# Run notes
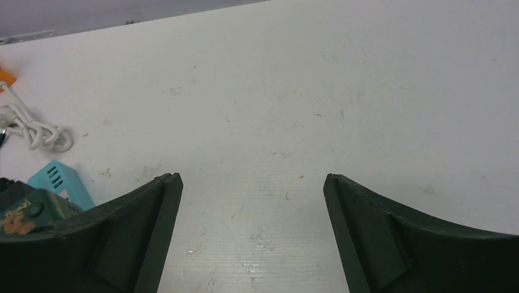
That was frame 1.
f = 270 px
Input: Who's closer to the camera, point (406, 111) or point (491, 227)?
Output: Point (491, 227) is in front.
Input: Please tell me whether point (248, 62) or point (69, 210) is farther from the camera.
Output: Probably point (248, 62).
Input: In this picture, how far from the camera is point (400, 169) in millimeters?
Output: Roughly 289 mm from the viewpoint.
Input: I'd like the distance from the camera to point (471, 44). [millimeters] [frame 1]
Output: Point (471, 44) sits about 354 mm away.
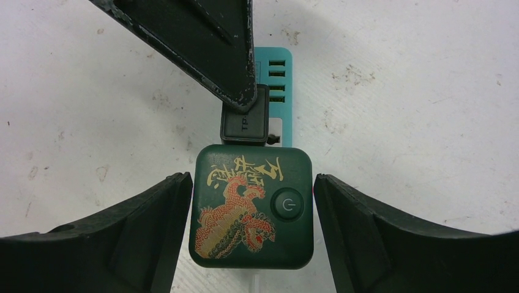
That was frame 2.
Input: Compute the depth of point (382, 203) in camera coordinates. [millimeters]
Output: It's roughly 98 mm from the lens.
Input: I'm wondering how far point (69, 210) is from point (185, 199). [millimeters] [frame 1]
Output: The distance is about 120 mm.
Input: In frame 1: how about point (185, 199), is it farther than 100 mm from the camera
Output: yes
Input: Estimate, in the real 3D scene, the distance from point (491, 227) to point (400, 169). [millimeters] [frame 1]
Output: Around 91 mm, point to point.
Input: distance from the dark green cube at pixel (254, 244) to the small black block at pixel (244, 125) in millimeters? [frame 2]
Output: Somewhere around 61 mm.
